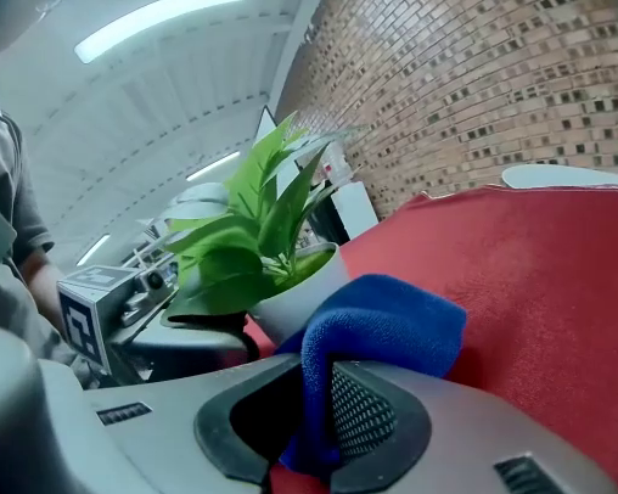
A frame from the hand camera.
the point at (472, 205) depth ... 29 centimetres.
the point at (355, 166) depth value ... 208 centimetres.
farther of the point at (242, 151) and the point at (181, 111) ... The point at (242, 151).
